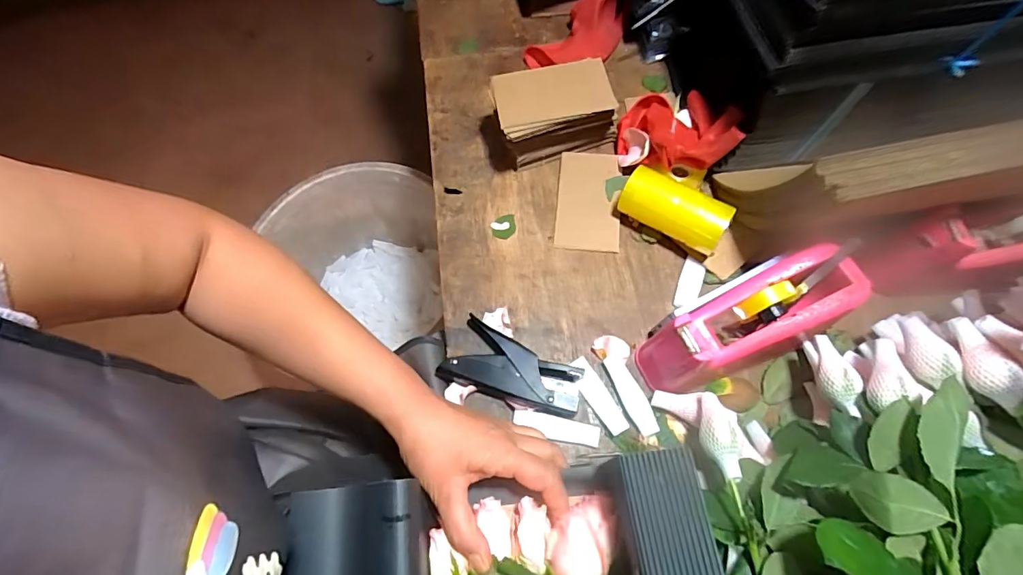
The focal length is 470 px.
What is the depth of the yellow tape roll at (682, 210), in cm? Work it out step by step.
Opposite edges: (623, 185), (723, 233)
Actual size ≈ 12.9 cm
Size in the image = √((723 − 623)² + (233 − 185)²) = 111 px
Depth = focal length × actual size ÷ size in the image = 470 × 12.9 ÷ 111 = 54.6 cm
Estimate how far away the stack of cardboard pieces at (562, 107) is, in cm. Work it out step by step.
Opposite edges: (498, 124), (613, 90)
Actual size ≈ 14.9 cm
Size in the image = √((613 − 498)² + (124 − 90)²) = 120 px
Depth = focal length × actual size ÷ size in the image = 470 × 14.9 ÷ 120 = 58.4 cm
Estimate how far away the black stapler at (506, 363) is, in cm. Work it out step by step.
Opposite edges: (450, 357), (572, 419)
Actual size ≈ 14.8 cm
Size in the image = √((572 − 450)² + (419 − 357)²) = 137 px
Depth = focal length × actual size ÷ size in the image = 470 × 14.8 ÷ 137 = 50.8 cm
